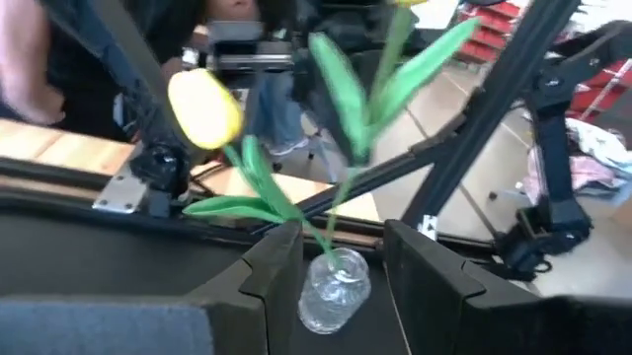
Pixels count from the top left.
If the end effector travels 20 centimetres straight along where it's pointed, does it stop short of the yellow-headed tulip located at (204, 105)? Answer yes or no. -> no
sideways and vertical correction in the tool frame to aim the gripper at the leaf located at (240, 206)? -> 2.5 inches to the left, then 1.4 inches down
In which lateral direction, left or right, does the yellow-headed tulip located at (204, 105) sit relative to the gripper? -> left
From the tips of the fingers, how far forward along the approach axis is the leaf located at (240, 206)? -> 4.1 inches
